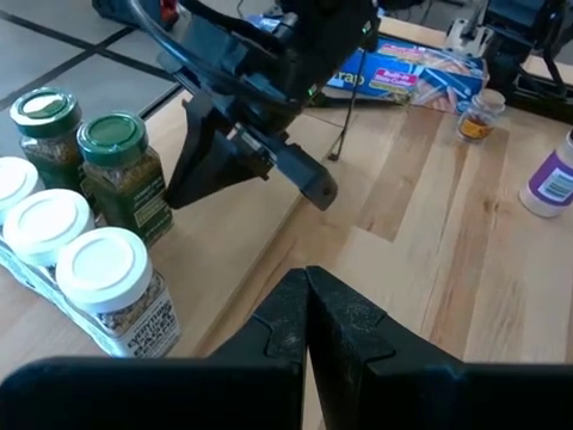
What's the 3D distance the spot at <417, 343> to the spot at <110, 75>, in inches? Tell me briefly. Measured point to point, the spot at <417, 343> and the spot at <110, 75> are 86.9 inches apart.
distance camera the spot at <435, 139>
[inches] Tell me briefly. Looking through the camera, the spot at <435, 139> is about 20.4 inches away.
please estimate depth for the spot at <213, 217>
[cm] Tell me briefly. In this image, the depth of the spot at <213, 217> is roughly 34.7 centimeters.
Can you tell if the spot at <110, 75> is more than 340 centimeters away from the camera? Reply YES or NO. NO.
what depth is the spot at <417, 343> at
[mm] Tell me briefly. The spot at <417, 343> has a depth from the camera of 64 millimeters.
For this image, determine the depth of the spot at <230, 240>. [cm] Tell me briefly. The spot at <230, 240> has a depth from the camera of 33.4 centimeters.
